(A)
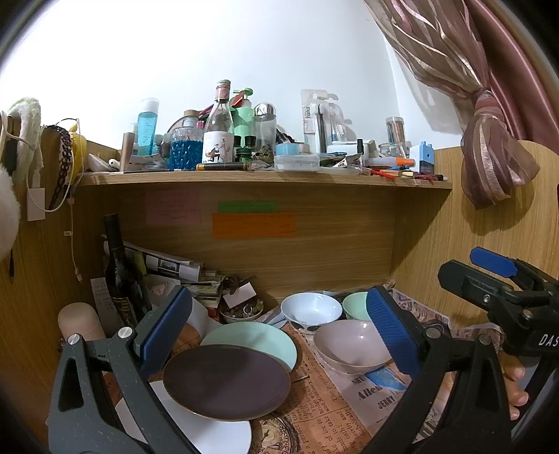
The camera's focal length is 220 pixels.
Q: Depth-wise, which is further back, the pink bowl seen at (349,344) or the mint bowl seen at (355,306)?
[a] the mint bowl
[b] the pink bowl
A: a
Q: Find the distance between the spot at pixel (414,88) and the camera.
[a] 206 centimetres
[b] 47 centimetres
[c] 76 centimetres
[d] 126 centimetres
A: b
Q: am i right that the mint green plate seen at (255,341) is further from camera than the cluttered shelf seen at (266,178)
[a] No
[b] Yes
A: b
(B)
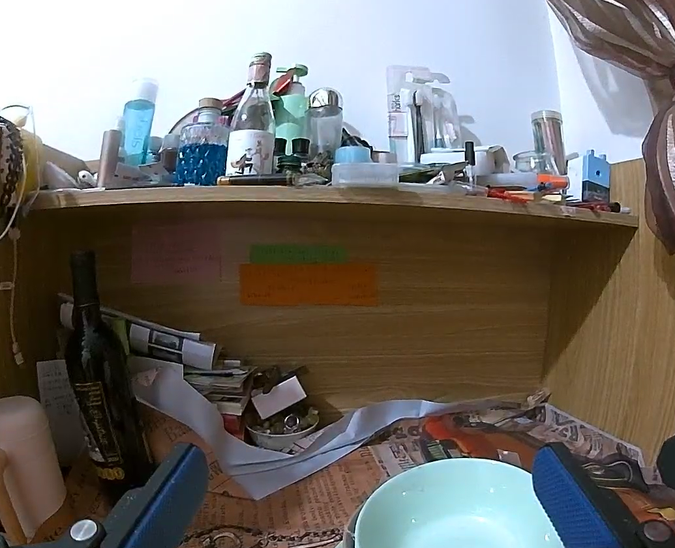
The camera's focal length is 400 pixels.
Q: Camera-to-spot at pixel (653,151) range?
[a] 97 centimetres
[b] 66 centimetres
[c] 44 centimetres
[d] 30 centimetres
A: d
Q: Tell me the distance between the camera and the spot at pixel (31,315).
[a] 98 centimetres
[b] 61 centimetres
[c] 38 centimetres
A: c
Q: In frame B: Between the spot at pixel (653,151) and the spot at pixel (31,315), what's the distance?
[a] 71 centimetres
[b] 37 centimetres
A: a
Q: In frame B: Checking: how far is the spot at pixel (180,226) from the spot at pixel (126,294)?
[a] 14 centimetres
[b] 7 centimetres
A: a
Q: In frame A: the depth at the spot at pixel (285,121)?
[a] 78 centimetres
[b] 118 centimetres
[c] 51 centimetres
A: c
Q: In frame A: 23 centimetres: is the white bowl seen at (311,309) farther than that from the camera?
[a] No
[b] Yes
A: b
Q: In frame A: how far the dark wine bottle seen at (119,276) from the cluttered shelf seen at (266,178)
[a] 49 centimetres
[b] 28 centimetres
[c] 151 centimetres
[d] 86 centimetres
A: b
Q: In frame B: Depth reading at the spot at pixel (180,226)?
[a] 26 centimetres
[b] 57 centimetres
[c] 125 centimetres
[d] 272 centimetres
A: b
